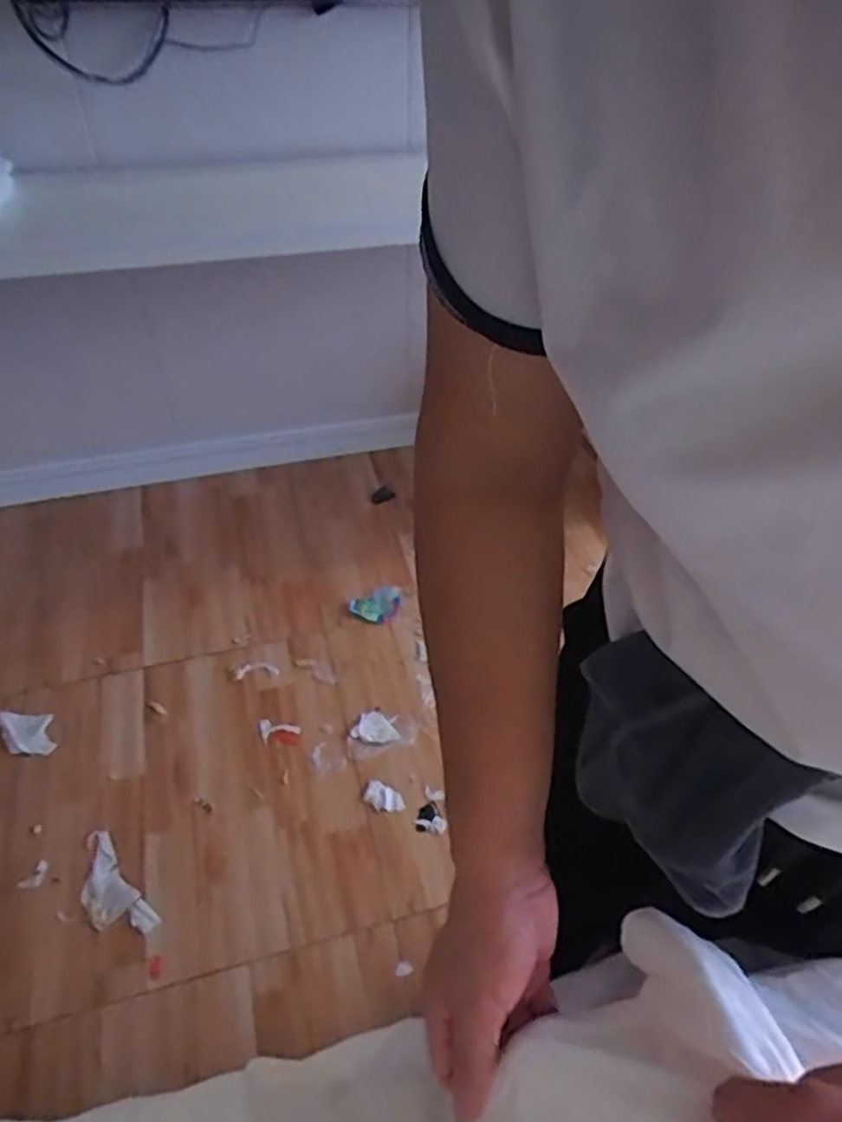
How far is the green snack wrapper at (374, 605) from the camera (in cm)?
158.5
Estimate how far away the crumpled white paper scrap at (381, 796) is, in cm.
125.1
